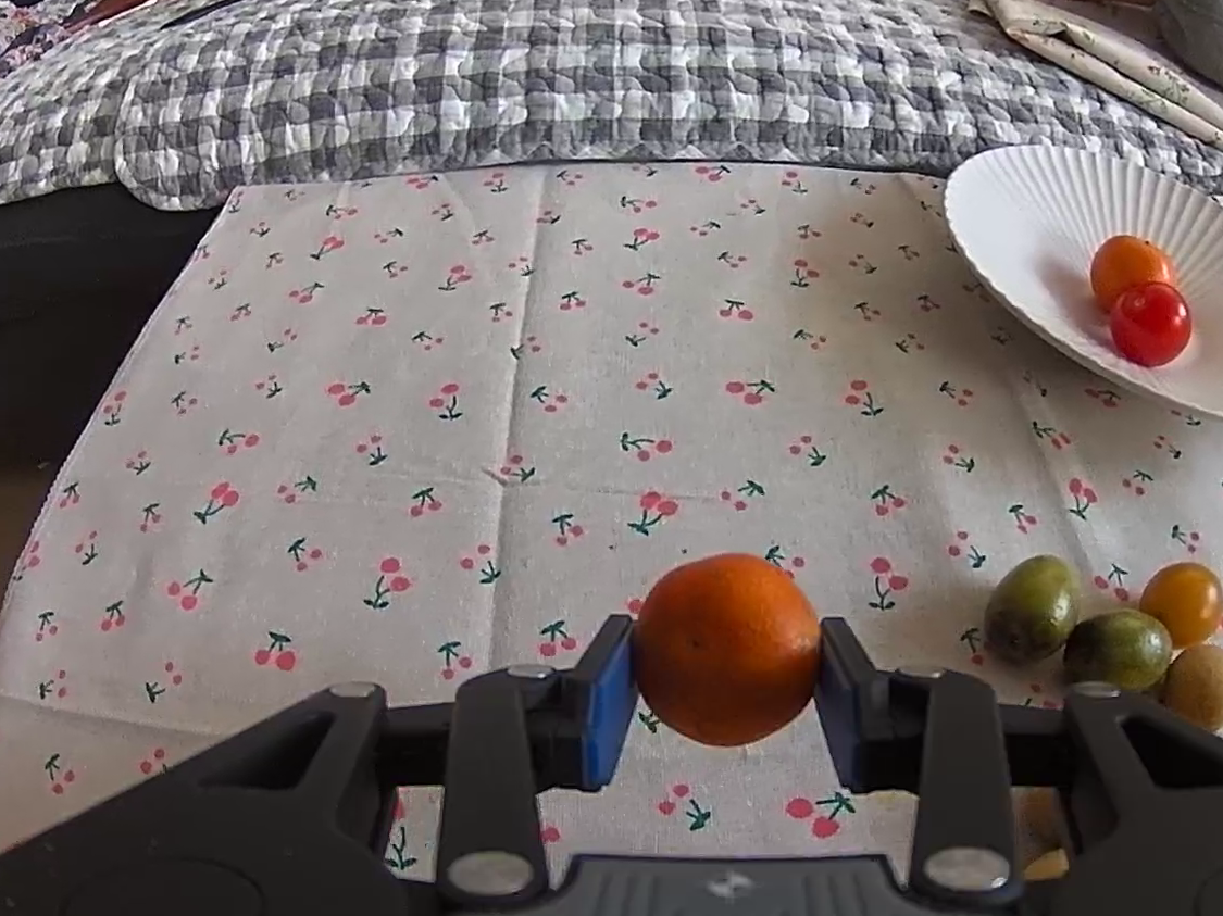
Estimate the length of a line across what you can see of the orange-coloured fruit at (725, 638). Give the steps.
True size ~ 3.4 cm
Opposite edges: (725, 554), (725, 745)
Size in pixels = 745 - 554 = 191 px
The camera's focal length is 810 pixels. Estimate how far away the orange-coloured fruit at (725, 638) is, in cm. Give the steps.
Depth = focal length * true size / size in pixels = 810 * 3.4 / 191 = 14.4 cm
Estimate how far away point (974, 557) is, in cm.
25.3
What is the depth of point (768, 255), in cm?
36.0
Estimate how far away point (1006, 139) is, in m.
0.42
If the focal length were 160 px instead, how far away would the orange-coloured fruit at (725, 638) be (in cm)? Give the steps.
Depth = focal length * true size / size in pixels = 160 * 3.4 / 191 = 2.8 cm
